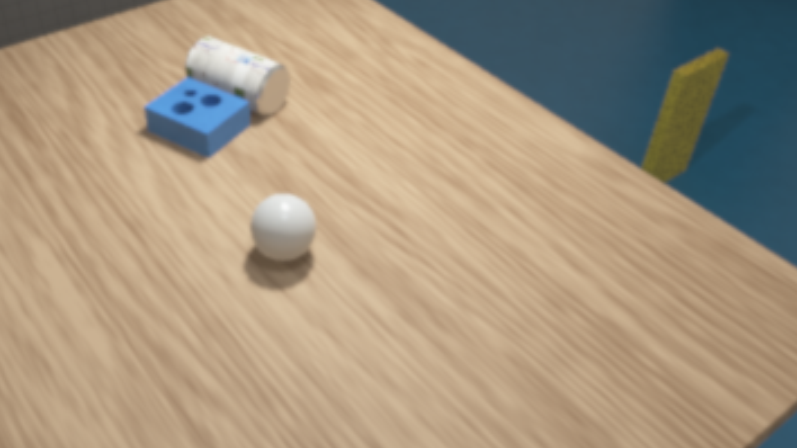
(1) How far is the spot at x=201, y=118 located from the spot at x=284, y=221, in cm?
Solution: 23.0
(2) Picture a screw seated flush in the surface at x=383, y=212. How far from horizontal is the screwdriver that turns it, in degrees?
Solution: 90
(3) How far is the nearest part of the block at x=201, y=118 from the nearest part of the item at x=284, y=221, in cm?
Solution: 14.6
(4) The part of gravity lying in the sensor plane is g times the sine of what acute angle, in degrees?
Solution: 48
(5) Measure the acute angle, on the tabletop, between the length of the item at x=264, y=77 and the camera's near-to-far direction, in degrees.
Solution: 63
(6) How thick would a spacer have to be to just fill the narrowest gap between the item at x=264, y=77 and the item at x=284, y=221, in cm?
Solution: 19.2
